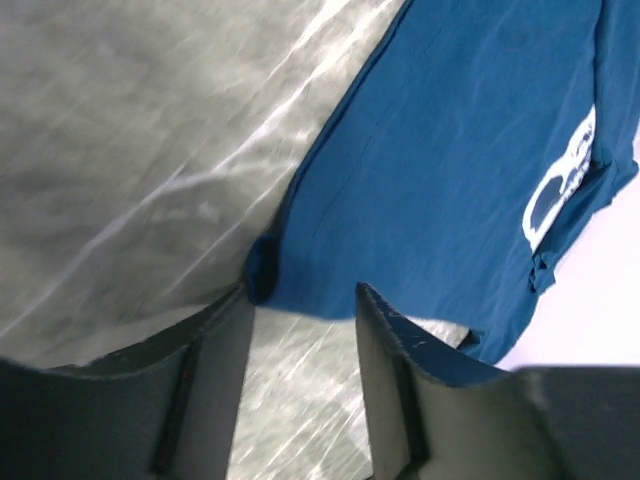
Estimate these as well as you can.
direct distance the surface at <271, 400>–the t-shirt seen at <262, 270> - 9 cm
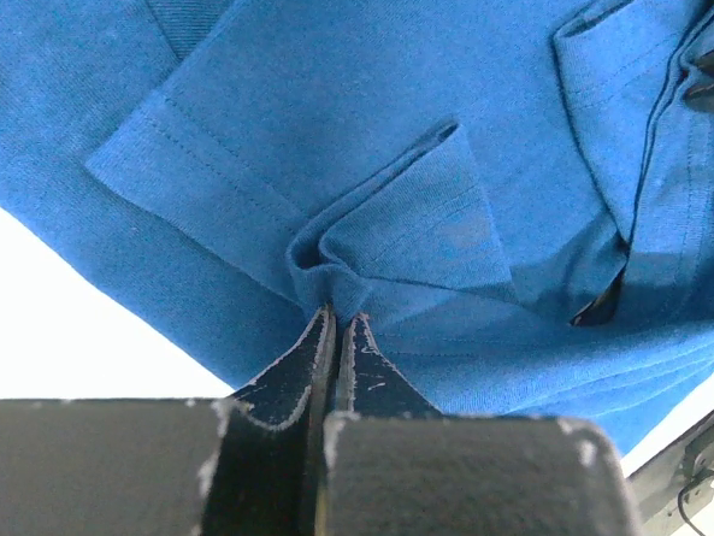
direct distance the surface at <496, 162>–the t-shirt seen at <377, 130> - 5 cm
